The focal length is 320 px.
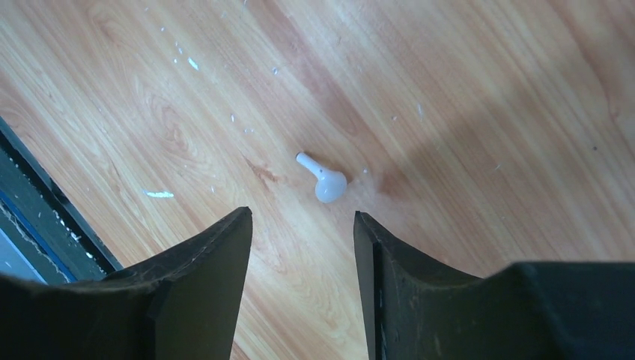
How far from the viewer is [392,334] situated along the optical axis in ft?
0.236

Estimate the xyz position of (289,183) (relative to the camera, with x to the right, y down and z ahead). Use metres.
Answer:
(-0.014, 0.003, 0.187)

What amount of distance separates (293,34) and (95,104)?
0.556 feet

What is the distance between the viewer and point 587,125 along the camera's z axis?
4.74 inches

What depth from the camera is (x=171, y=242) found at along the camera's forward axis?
10.03 inches

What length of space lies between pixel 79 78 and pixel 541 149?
0.286 metres

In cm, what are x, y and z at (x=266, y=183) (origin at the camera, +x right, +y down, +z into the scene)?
(-2.8, 0.3, 19.3)

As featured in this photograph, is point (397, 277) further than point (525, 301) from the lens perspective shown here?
Yes

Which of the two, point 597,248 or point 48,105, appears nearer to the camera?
point 597,248

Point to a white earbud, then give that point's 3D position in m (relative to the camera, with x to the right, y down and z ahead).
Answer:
(328,184), at (0.008, 0.003, 0.172)

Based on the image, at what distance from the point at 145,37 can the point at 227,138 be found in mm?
78

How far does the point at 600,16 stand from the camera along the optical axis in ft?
0.356

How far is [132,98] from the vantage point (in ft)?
0.702

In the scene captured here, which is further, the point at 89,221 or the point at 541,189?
the point at 89,221

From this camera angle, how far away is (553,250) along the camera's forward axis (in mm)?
141

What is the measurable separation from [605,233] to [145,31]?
0.830ft

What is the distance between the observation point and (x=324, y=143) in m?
0.168

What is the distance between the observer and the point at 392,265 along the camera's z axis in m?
0.082
